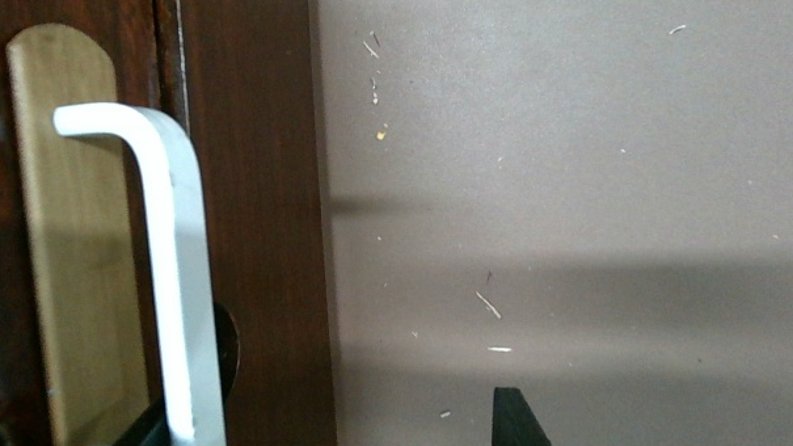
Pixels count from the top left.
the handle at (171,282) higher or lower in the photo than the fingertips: Higher
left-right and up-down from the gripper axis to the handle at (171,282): Left by 2 inches and up by 2 inches
